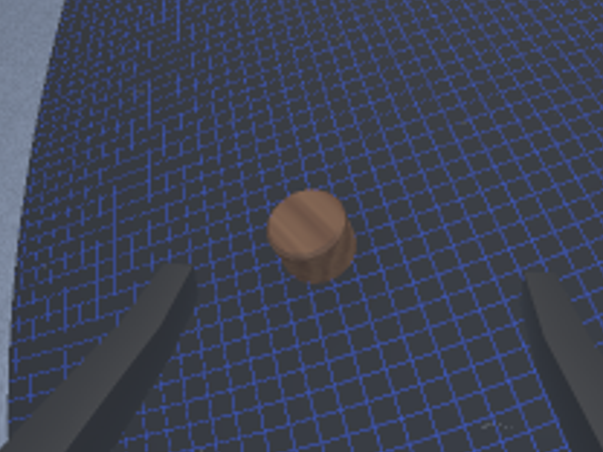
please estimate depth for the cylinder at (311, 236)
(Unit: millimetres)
about 216 mm

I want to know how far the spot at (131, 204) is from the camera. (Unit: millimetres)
about 284 mm

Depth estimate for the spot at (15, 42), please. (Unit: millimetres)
about 2071 mm

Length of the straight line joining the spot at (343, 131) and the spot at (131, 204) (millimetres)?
about 109 mm

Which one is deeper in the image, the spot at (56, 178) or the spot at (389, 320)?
the spot at (56, 178)

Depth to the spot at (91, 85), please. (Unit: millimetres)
about 350 mm

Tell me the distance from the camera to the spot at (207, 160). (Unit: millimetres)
about 284 mm

